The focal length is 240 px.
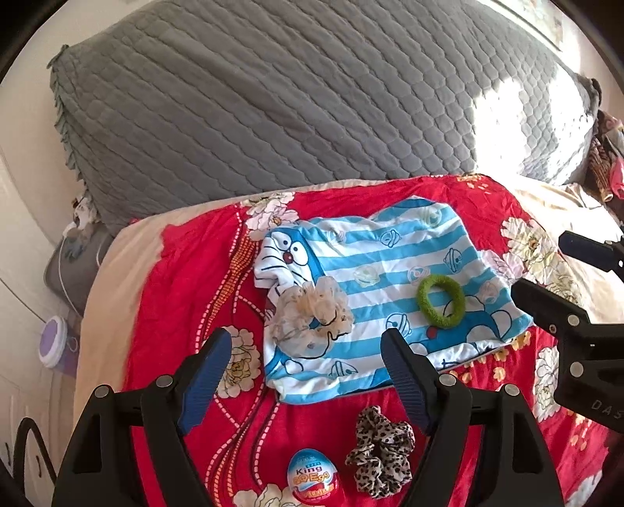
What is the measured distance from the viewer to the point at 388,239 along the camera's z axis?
0.356 metres

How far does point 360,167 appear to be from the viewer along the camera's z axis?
522 millimetres

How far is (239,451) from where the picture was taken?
0.701ft

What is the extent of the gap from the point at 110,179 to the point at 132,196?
8.4 cm

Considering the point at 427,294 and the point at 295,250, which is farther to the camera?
the point at 295,250

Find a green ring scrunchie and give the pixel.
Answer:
(440, 298)

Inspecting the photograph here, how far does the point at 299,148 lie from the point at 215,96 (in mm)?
217

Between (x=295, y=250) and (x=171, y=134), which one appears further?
(x=171, y=134)

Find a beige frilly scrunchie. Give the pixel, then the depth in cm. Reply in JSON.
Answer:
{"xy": [312, 312], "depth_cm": 26.2}

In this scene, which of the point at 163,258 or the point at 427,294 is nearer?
the point at 427,294

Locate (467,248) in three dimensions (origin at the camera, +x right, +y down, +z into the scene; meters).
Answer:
(0.236, -0.028, 0.305)

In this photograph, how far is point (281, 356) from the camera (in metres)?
0.260

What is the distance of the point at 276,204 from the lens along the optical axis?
45.4cm

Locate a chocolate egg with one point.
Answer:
[314,482]

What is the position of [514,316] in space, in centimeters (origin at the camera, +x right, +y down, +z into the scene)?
(23.0, 5.5, 19.3)

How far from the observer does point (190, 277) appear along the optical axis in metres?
0.369

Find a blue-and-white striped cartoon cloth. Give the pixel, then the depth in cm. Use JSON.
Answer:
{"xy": [390, 281], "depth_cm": 33.6}

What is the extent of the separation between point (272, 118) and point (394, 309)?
1.384 feet

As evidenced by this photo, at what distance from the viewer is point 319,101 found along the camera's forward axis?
407mm

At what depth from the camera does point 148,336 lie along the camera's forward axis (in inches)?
11.82

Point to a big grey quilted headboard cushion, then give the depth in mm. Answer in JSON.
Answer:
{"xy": [272, 109], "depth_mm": 408}

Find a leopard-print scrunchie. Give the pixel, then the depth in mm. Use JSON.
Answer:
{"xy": [380, 448], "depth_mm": 197}

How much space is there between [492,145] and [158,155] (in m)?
0.873
